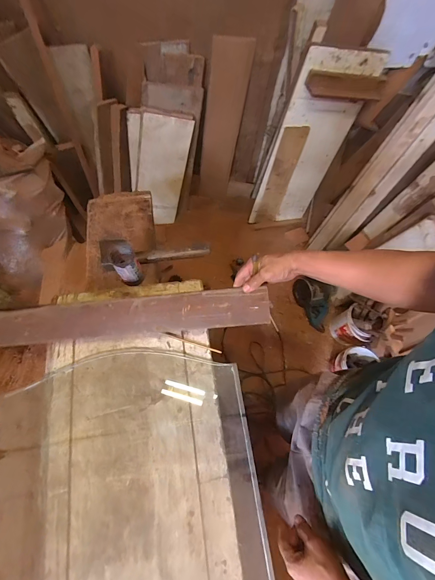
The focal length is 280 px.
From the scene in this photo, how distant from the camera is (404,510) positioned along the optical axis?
238mm

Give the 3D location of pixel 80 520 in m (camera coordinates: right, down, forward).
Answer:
(-0.280, 0.467, 0.512)

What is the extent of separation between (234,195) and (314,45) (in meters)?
0.845

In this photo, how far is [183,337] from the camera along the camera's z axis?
68.2cm

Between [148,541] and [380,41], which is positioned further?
[380,41]

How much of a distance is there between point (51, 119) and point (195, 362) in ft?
4.221

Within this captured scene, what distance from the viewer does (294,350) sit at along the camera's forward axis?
148.9 centimetres

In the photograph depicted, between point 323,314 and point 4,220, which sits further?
point 323,314

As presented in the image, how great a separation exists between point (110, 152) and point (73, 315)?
95.6 centimetres

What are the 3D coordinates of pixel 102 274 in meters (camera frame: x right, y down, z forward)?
(-0.329, -0.036, 0.772)

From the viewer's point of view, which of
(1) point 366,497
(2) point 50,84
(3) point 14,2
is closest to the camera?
(1) point 366,497

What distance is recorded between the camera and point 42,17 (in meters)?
1.040

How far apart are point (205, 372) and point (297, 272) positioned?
0.310 meters

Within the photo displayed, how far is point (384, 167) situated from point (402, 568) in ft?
4.944

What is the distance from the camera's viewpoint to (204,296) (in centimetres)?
62.3

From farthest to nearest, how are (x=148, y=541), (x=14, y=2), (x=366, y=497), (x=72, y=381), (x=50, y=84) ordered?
(x=50, y=84), (x=14, y=2), (x=72, y=381), (x=148, y=541), (x=366, y=497)

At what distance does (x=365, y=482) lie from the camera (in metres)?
0.314

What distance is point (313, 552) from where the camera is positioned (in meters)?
0.437

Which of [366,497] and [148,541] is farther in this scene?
[148,541]

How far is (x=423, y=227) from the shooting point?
118.6cm

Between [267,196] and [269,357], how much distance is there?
3.047ft

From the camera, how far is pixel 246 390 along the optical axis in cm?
135.2

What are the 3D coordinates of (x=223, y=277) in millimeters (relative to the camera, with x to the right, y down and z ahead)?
(22, -57, 1645)
